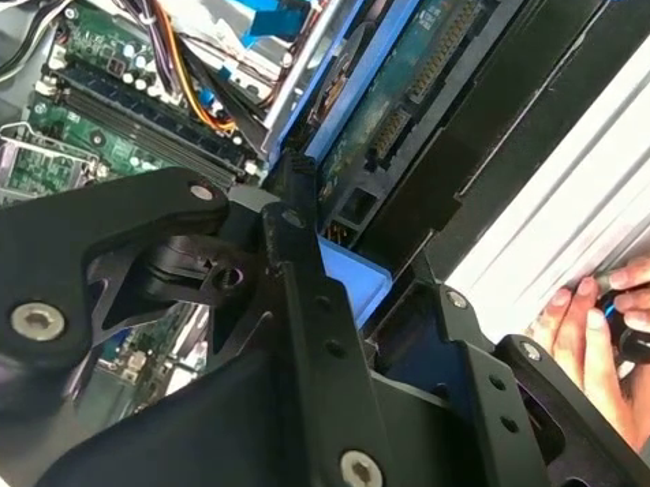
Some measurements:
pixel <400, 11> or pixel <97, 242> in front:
pixel <97, 242>
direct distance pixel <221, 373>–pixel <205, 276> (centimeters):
3.5
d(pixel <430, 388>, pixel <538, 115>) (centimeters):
14.4
